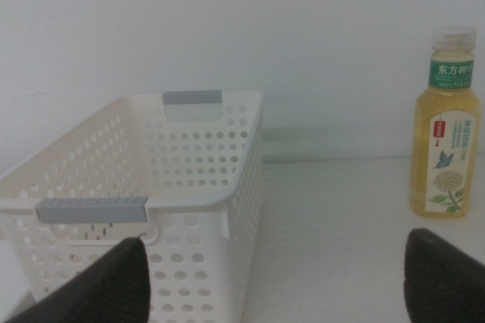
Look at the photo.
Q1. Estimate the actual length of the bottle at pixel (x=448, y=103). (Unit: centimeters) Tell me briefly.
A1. Best guess, 20.4 cm.

